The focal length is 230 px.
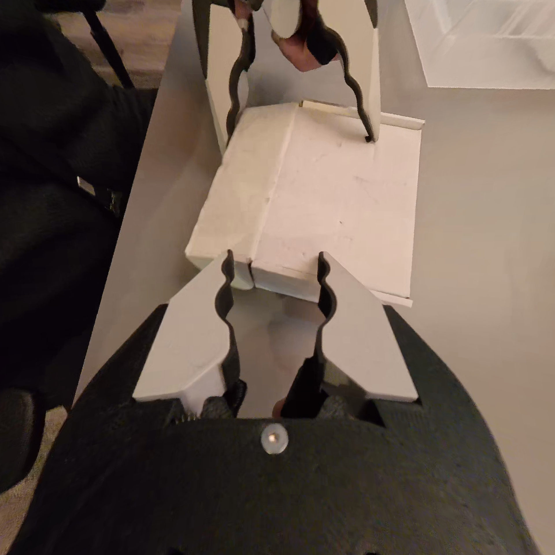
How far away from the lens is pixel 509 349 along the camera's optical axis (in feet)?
0.62

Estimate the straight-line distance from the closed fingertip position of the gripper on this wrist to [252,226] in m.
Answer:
0.03

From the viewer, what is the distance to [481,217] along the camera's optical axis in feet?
0.74

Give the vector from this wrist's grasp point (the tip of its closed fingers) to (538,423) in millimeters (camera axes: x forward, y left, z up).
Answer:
(20, -192, -123)

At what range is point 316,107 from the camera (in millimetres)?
194

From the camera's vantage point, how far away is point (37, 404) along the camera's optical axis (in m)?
0.18

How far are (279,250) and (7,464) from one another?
240 mm

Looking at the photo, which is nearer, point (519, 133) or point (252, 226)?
point (252, 226)

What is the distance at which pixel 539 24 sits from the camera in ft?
0.72

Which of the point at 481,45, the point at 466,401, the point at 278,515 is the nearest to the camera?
the point at 278,515

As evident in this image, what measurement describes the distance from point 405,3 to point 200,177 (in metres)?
0.39

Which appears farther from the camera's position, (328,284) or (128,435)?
(328,284)

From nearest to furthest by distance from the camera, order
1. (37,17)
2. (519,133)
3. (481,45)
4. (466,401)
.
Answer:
1. (466,401)
2. (37,17)
3. (481,45)
4. (519,133)

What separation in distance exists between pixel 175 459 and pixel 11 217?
201mm

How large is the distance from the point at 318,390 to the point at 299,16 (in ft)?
0.89

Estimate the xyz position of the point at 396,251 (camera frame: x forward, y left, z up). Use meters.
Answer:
(0.156, -0.080, 0.018)

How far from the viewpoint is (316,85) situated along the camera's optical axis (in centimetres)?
27.4

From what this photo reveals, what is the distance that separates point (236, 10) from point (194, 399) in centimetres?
24.8

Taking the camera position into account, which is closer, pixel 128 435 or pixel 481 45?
pixel 128 435

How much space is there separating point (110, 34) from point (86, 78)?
6.438 ft

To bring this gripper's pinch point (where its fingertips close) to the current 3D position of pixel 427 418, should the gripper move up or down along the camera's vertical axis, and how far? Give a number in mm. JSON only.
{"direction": "down", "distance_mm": 49}

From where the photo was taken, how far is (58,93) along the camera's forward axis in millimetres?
171

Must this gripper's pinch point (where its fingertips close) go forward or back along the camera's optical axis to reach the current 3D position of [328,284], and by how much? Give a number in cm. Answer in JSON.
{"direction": "back", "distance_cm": 4.9}

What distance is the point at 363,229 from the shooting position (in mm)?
161

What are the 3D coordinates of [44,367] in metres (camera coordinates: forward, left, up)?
(0.255, 0.255, -0.099)

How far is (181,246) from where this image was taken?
0.689 ft

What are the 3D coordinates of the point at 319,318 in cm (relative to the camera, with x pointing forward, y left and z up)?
(19.3, -3.5, -3.4)
